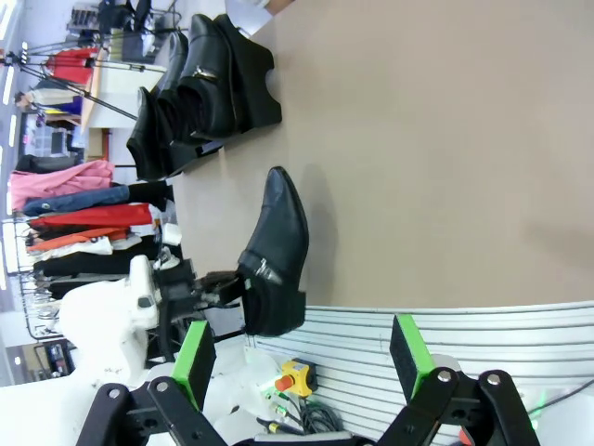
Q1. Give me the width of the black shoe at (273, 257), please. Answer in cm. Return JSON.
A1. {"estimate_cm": 10}

